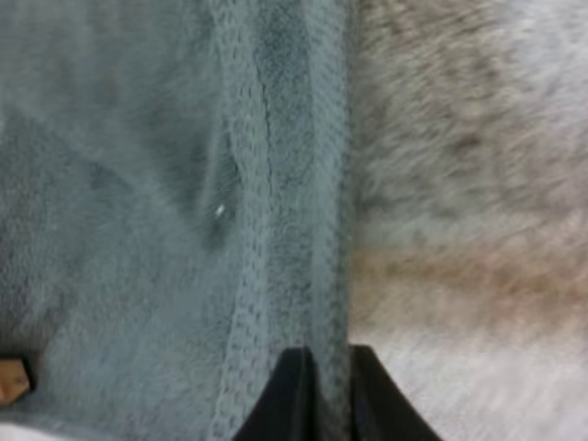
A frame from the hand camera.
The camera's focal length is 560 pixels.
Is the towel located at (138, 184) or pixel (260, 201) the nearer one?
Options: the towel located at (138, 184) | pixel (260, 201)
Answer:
pixel (260, 201)
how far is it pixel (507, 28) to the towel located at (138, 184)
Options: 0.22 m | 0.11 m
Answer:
0.11 m
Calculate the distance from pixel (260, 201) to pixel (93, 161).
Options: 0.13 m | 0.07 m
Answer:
0.07 m
